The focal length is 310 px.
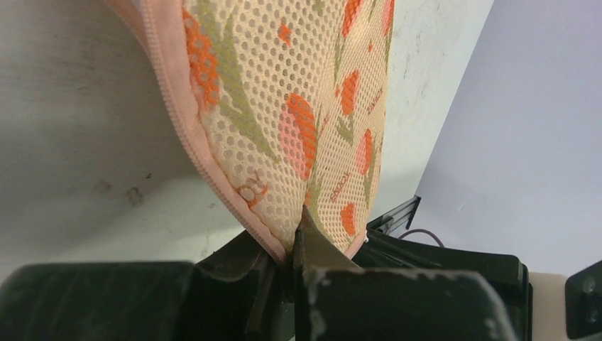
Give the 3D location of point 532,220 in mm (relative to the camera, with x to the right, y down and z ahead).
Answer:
(490, 97, 639)

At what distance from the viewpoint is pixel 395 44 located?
0.315 m

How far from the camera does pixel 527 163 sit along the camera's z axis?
25.01 inches

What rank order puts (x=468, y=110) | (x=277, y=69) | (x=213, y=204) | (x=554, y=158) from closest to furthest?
1. (x=277, y=69)
2. (x=213, y=204)
3. (x=554, y=158)
4. (x=468, y=110)

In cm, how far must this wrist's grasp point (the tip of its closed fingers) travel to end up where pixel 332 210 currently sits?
3.3

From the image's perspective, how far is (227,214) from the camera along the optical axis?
207mm

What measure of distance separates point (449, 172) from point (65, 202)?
2.461 ft

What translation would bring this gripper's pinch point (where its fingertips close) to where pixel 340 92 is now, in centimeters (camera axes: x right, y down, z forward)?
(2.6, -5.8, 0.4)

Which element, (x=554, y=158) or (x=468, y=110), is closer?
(x=554, y=158)

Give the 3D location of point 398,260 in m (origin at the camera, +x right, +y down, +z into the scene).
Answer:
(0.069, 0.059, 0.212)

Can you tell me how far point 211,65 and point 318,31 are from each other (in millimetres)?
52

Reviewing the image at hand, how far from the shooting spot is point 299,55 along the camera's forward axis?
0.114m

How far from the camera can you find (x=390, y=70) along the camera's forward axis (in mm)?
333

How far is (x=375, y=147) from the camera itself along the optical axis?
0.205 m

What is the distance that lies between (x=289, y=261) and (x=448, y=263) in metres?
0.160

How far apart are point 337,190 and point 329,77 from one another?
6.5 cm

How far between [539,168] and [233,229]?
0.678 metres

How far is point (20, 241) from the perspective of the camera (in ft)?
0.377

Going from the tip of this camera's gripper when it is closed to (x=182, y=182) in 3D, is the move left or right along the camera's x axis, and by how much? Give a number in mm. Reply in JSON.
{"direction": "left", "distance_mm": 58}

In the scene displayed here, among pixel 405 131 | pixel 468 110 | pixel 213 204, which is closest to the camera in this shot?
pixel 213 204

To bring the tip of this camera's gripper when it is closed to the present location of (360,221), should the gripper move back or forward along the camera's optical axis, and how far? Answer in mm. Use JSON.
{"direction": "forward", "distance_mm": 50}

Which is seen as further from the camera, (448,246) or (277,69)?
(448,246)

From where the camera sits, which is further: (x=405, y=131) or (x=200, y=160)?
(x=405, y=131)

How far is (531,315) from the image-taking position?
19.6 centimetres

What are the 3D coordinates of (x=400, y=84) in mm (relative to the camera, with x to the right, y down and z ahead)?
(124, -110, 373)

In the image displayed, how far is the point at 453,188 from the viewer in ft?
2.363

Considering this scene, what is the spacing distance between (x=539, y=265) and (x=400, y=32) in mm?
616
